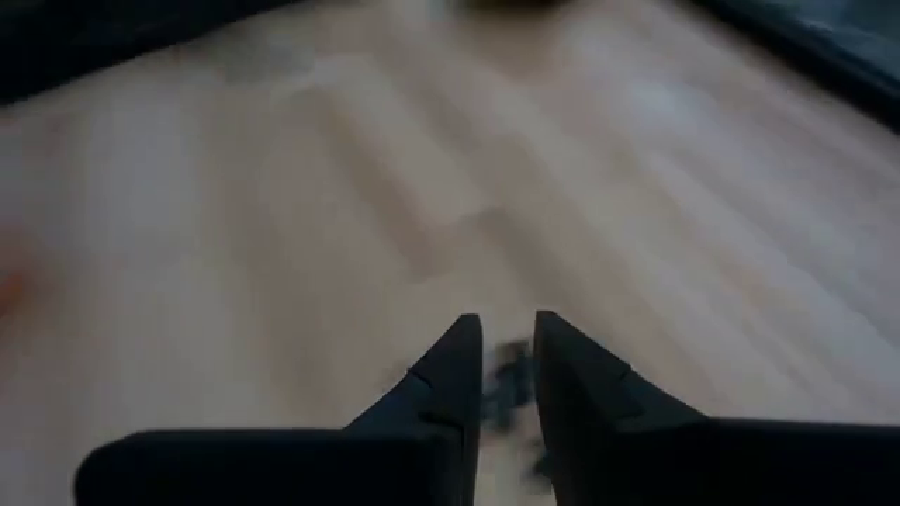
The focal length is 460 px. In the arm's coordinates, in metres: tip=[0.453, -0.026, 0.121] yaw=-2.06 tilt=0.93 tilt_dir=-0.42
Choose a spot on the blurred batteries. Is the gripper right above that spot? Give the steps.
Blurred batteries: pixel (502, 394)
Going straight down, the gripper lands at: (501, 438)
Offset right in the image ≈ 0.002 m
Offset up in the image ≈ 0.020 m
Image right, in the arm's axes = (cos(yaw), sin(yaw)) = (cos(-2.06), sin(-2.06)) = (-0.470, -0.883)
Image up, in the arm's axes = (-sin(yaw), cos(yaw)) = (0.883, -0.470)
Move = offset right · image right + offset up · image up = 0.002 · (-0.470, -0.883) + 0.020 · (0.883, -0.470) = (0.017, -0.011) m
New position = tip + move = (0.453, -0.026) + (0.017, -0.011) = (0.470, -0.037) m
Distance to move = √(0.017² + (-0.011)²) = 0.02025 m
Lined up (within 0.02 m)? 0.02025 ≥ 0.02, so no
